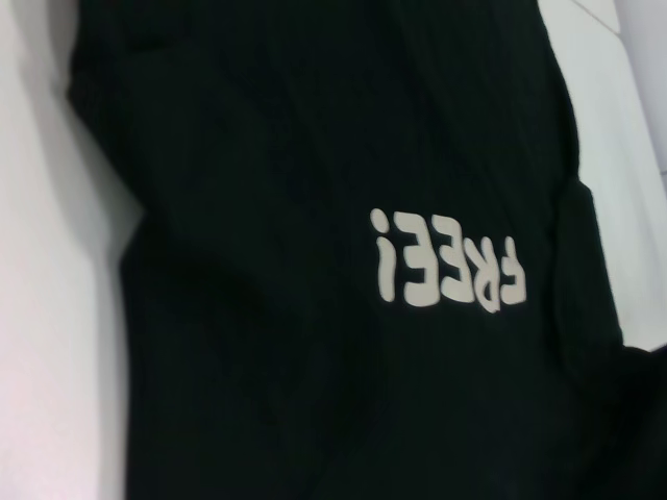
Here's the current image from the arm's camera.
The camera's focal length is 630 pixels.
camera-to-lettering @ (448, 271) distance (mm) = 383
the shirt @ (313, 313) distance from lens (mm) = 281
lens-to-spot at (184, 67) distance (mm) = 257
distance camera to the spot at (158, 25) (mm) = 251
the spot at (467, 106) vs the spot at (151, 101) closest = spot at (151, 101)
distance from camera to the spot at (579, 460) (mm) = 454
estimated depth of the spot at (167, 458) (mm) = 211
